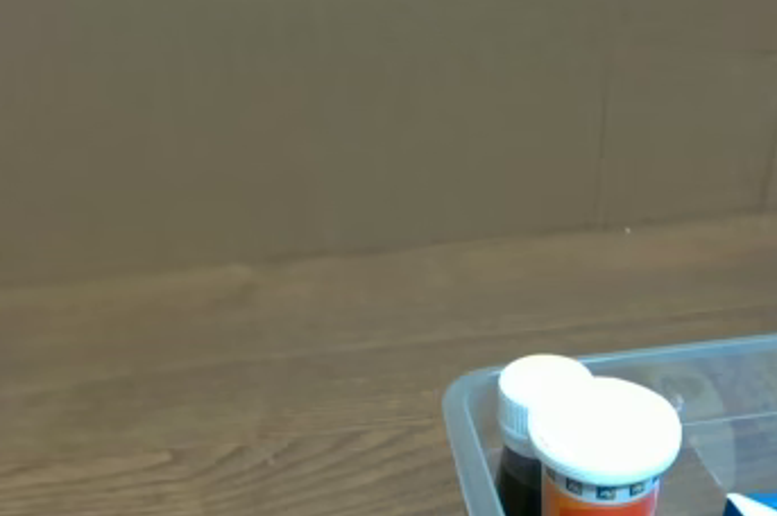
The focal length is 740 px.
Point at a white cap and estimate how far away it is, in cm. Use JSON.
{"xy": [610, 428], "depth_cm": 16.6}
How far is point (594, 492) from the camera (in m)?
0.159
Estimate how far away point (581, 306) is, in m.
0.504
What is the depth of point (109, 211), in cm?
59.1
